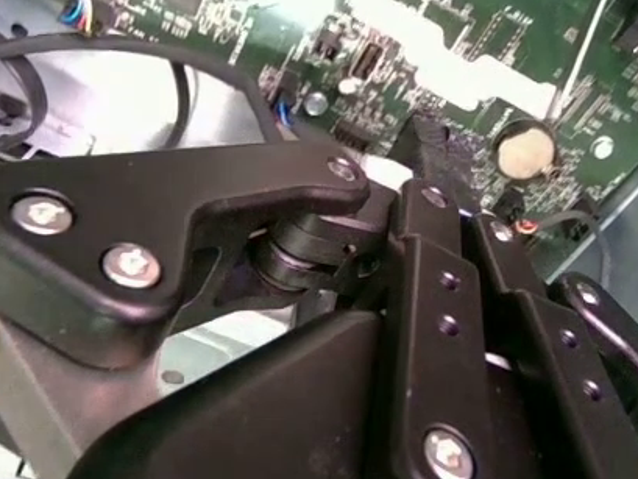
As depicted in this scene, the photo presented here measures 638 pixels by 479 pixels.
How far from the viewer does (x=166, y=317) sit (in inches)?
2.86

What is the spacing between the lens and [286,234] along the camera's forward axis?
0.354 ft

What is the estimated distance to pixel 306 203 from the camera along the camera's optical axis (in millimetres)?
104

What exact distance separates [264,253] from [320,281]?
0.011 metres

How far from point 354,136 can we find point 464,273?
12.5cm

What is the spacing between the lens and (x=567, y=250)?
0.231 m

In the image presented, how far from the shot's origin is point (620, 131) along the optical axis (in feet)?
0.666

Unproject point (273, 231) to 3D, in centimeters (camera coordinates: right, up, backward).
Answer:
(-0.8, 0.1, -10.9)

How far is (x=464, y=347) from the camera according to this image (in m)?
0.080

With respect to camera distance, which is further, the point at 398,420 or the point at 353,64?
the point at 353,64

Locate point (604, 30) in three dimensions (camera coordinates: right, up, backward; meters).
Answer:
(0.089, 0.065, -0.182)

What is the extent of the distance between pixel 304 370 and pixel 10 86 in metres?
0.209

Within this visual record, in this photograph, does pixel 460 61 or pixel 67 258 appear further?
pixel 460 61

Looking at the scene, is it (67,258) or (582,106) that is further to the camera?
(582,106)

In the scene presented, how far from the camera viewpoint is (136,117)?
9.31 inches

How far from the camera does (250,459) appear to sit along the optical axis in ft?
0.204

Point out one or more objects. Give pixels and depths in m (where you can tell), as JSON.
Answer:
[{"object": "thin wire locking lever", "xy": [596, 17]}, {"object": "coin battery", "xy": [523, 152], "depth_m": 0.205}]

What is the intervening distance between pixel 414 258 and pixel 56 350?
50mm
